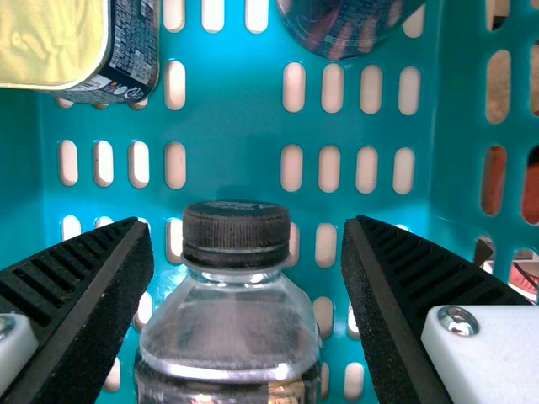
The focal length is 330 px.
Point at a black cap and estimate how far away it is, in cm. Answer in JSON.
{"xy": [227, 233], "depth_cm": 10.6}
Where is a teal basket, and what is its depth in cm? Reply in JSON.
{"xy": [232, 126], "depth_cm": 15.9}
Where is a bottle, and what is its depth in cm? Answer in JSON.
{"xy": [232, 337], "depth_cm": 10.4}
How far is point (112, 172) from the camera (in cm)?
16.2
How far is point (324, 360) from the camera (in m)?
0.171
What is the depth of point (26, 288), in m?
0.078
